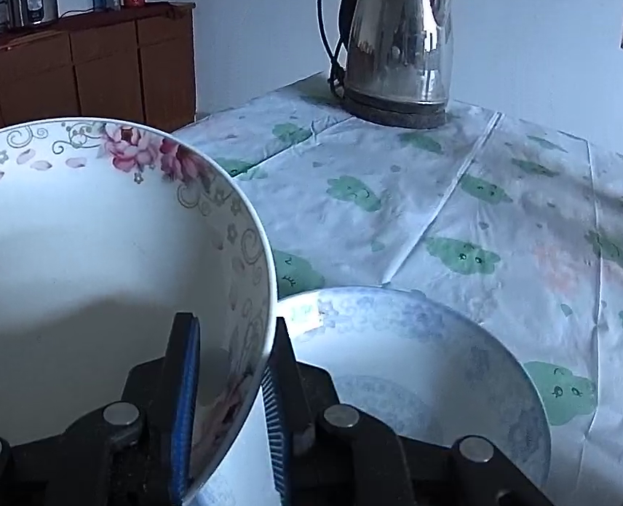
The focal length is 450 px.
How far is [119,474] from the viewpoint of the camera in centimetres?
6.4

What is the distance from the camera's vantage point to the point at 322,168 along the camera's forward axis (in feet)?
1.504

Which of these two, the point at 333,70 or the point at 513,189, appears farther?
the point at 333,70

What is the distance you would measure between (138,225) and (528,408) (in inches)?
8.14

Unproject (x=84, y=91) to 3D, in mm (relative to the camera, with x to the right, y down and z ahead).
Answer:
(-1035, -749, 1785)

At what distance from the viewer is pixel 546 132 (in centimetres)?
64.7

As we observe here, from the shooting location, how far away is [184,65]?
2.289 meters

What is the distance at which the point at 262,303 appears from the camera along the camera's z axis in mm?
118

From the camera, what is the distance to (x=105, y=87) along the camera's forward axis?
187.9cm

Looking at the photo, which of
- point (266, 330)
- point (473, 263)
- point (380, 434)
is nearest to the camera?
point (380, 434)

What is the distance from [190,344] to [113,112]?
223.7 cm

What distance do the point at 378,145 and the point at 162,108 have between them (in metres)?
2.089

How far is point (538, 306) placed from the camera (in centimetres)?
30.9

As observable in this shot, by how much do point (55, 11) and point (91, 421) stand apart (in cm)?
210.9

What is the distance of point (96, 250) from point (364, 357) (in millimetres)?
160

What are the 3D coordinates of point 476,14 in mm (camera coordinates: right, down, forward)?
(700, -906, 1515)

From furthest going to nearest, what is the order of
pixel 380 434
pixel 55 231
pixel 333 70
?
pixel 333 70, pixel 55 231, pixel 380 434

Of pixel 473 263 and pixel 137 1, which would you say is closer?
pixel 473 263

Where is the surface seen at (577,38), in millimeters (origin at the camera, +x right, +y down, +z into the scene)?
(1067, -763, 1350)

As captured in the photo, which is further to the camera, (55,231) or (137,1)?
(137,1)

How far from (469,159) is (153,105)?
2104mm

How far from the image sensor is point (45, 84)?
1581 millimetres

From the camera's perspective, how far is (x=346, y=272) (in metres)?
0.322
